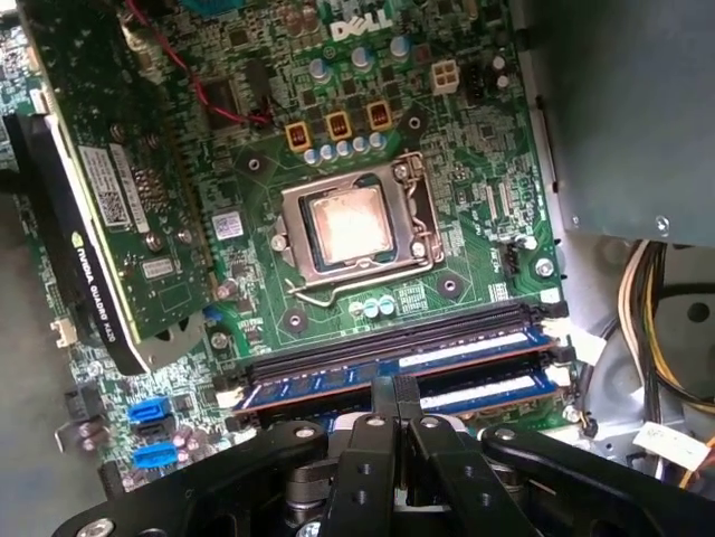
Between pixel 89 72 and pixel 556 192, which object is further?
pixel 556 192

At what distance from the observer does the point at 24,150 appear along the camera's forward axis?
19.8 centimetres

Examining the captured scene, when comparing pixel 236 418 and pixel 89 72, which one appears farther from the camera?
pixel 236 418

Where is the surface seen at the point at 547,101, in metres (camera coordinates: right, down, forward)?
(0.084, -0.076, 0.194)

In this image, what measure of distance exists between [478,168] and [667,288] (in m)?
0.11

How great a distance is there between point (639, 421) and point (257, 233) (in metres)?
0.21

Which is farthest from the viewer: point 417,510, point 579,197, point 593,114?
point 579,197

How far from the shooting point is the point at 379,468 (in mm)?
95

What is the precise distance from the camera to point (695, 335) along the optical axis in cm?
21.2

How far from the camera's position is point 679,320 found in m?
0.21

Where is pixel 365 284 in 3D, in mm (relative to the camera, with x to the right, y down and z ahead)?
(4, 5, 204)

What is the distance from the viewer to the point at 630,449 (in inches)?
8.49

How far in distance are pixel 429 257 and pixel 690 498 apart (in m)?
0.13

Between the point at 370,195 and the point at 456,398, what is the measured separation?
3.76 inches

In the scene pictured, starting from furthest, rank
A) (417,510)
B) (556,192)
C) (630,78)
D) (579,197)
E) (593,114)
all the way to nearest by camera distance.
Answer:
1. (556,192)
2. (579,197)
3. (593,114)
4. (630,78)
5. (417,510)

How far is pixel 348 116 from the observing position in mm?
197

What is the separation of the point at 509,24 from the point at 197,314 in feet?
0.60

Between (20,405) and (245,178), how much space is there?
0.463 feet

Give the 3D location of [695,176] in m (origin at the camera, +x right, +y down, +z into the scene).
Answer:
(0.088, -0.025, 0.114)

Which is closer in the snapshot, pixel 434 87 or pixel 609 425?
pixel 434 87

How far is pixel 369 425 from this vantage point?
12.0cm

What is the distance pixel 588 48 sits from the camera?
0.15m

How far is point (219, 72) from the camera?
198mm
